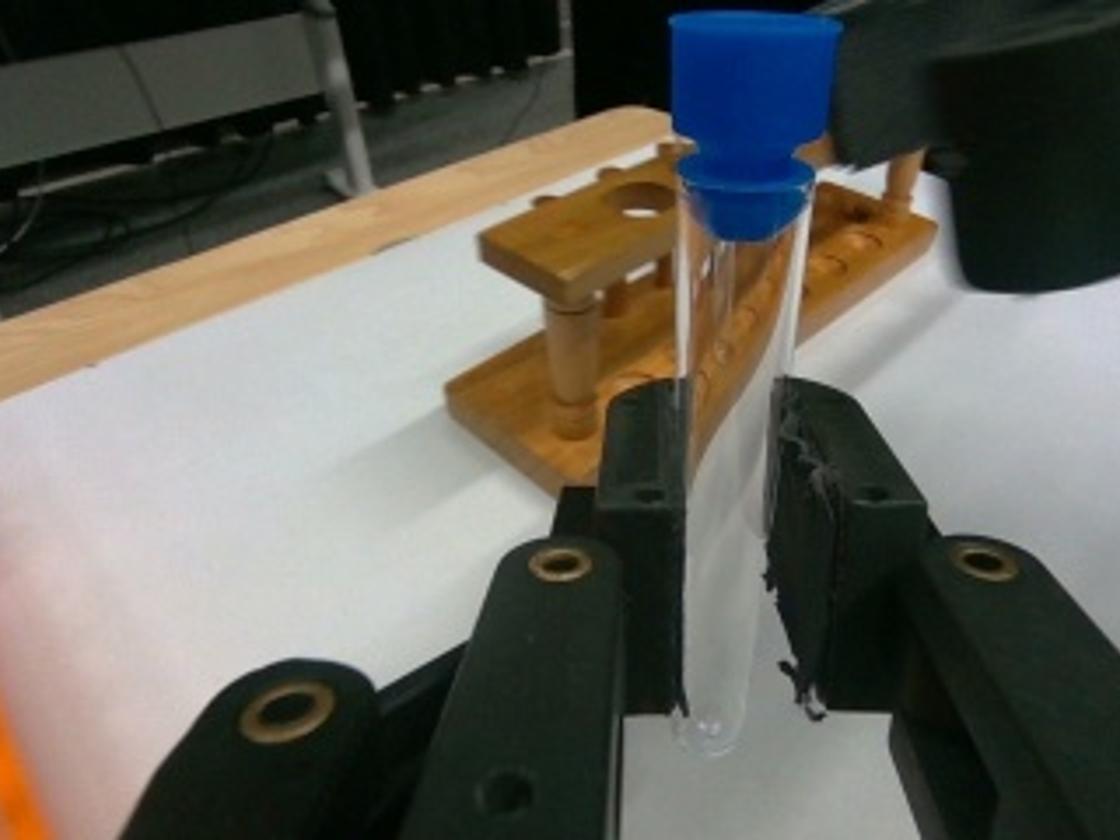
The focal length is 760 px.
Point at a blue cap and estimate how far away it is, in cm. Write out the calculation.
Location: (750, 57)
Opposite edges: (677, 126), (824, 126)
Apparent span = 824 − 677 = 147 px
Real span ≈ 1.2 cm
Depth = focal length × real span ÷ apparent span = 760 × 1.2 ÷ 147 = 6.2 cm
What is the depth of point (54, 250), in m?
1.551
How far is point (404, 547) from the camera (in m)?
0.232
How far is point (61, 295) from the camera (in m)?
1.428
